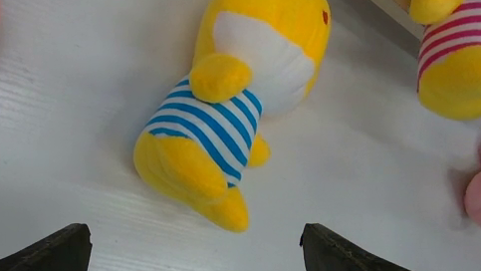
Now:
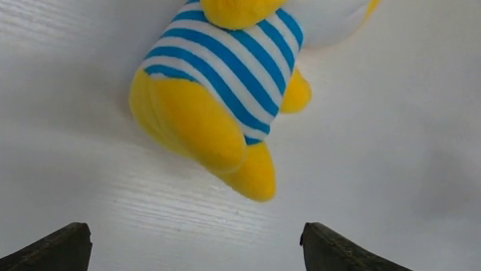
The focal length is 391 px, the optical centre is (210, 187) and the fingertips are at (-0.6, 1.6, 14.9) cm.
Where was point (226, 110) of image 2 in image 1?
[211, 159]
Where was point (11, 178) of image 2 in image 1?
[34, 222]
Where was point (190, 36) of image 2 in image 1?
[183, 107]
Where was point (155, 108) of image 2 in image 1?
[160, 158]
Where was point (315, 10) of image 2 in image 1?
[269, 90]
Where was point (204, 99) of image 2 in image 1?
[196, 150]
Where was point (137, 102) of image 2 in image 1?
[143, 156]
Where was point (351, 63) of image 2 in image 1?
[298, 128]
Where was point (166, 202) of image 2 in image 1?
[158, 242]
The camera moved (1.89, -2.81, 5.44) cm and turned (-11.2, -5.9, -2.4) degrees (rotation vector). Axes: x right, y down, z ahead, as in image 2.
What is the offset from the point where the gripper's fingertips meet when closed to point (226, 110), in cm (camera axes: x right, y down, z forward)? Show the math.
In image 1: (211, 159)
Lens distortion: small
With the camera's turn undone = (211, 159) rotated by (11.2, 5.9, 2.4) degrees = (255, 81)
Disparity in x = 255 − 226 = 29 px
Pixels from centre = 255 − 210 = 45 px
Depth = (focal length × move right − pixels from centre × move ahead) ÷ disparity = (391 × 1.89 − 45 × 5.44) ÷ 29 = (738.99 − 244.8) ÷ 29 = 494.19 ÷ 29 = 17.0 cm
Right of the camera = (x − centre x) × depth ÷ focal length = (226 − 210) × 17.0 ÷ 391 = 0.7 cm
Down from the camera = (y − centre y) × depth ÷ focal length = (110 − 187) × 17.0 ÷ 391 = -3.3 cm
Offset = (right, down, depth) − fingertips = (0.7, -3.3, 17.0) − (-0.6, 1.6, 14.9) = (1.3, -4.9, 2.1) cm
Would closing now pinch that exact spot? no
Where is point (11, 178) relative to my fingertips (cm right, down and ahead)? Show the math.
In image 1: (34, 222)
Lens distortion: small
With the camera's turn undone = (34, 222) rotated by (11.2, 5.9, 2.4) degrees = (80, 139)
Disparity in x = 80 − 11 = 69 px
Pixels from centre = 80 − 210 = -130 px
Depth = (focal length × move right − pixels from centre × move ahead) ÷ disparity = (391 × 1.89 − (-130) × 5.44) ÷ 69 = (738.99 − (-707.2)) ÷ 69 = 1446.19 ÷ 69 = 21.0 cm
Right of the camera = (x − centre x) × depth ÷ focal length = (11 − 210) × 21.0 ÷ 391 = -10.7 cm
Down from the camera = (y − centre y) × depth ÷ focal length = (178 − 187) × 21.0 ÷ 391 = -0.5 cm
Offset = (right, down, depth) − fingertips = (-10.7, -0.5, 21.0) − (-0.6, 1.6, 14.9) = (-10.1, -2.1, 6.1) cm
Would closing now pinch that exact spot? no
